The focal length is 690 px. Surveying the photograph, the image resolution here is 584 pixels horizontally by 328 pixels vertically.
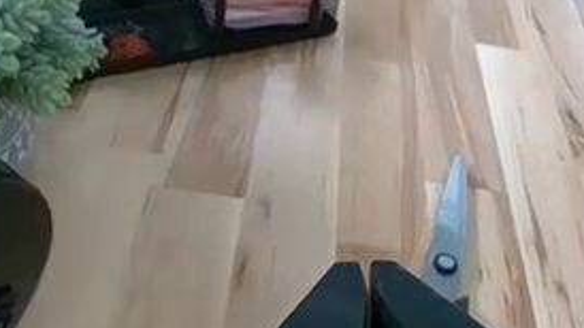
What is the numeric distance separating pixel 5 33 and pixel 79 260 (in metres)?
0.11

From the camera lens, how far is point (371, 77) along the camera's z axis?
0.41 metres

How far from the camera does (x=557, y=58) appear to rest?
17.98 inches

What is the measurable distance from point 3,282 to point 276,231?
0.437 feet

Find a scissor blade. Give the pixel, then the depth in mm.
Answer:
[450,224], 328 mm

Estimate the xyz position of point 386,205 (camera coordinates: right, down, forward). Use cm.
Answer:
(4.6, 2.0, 33.3)

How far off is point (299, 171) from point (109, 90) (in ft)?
0.37

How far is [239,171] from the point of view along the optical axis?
0.34 m

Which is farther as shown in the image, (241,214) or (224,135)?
(224,135)

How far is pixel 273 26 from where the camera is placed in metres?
0.42

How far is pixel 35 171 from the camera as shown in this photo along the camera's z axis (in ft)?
1.05

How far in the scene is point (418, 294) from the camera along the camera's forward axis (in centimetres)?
8.9

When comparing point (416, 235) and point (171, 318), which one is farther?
point (416, 235)

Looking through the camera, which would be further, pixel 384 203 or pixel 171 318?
pixel 384 203

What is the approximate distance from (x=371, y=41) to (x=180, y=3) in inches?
5.08

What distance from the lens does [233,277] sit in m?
0.29

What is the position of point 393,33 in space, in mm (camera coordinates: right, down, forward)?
(67, -86, 453)

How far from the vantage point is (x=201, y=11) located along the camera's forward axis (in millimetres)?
387
